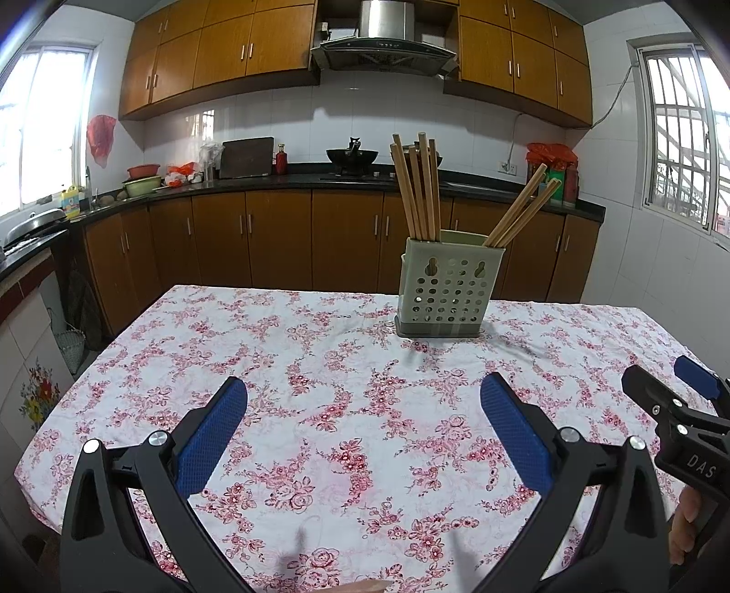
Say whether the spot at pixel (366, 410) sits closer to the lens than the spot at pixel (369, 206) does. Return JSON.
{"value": true}

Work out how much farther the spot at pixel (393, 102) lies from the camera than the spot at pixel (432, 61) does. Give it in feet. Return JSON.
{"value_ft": 1.2}

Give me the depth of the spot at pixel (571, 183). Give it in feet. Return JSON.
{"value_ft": 5.1}

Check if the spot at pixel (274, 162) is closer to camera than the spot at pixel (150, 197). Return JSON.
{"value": false}

